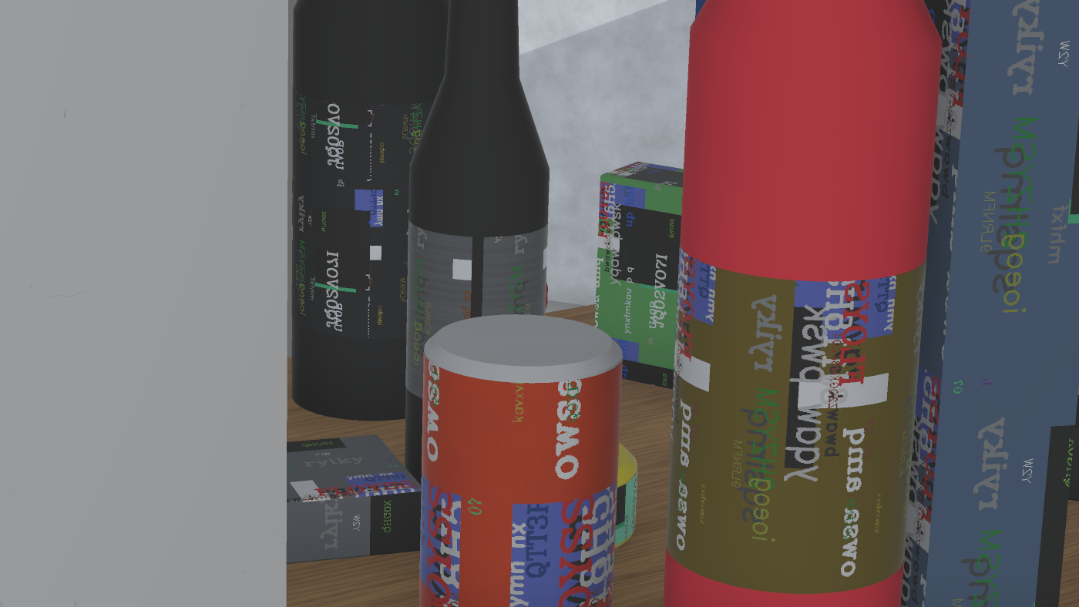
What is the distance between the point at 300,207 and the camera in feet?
3.943

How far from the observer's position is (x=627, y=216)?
126.2cm

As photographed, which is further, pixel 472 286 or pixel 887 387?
pixel 472 286

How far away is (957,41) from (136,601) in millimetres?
364

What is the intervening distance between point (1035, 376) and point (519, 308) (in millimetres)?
254

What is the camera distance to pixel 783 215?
0.884 meters

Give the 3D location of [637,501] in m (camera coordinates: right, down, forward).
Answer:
(0.042, 0.085, 1.120)

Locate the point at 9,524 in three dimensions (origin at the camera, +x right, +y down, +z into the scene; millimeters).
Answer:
(-136, 57, 667)

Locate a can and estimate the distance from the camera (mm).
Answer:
(519, 464), 942 mm

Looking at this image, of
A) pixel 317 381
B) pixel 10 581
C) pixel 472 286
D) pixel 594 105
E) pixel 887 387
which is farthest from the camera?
pixel 594 105

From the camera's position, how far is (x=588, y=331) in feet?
3.214

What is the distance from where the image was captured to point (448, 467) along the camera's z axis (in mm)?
954

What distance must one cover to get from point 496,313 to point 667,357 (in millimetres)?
188

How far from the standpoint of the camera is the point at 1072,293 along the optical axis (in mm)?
930

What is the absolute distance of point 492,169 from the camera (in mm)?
1084

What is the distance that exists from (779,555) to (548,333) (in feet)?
0.417

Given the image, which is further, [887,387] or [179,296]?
[887,387]

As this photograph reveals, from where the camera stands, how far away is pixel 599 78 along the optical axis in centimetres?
367.5
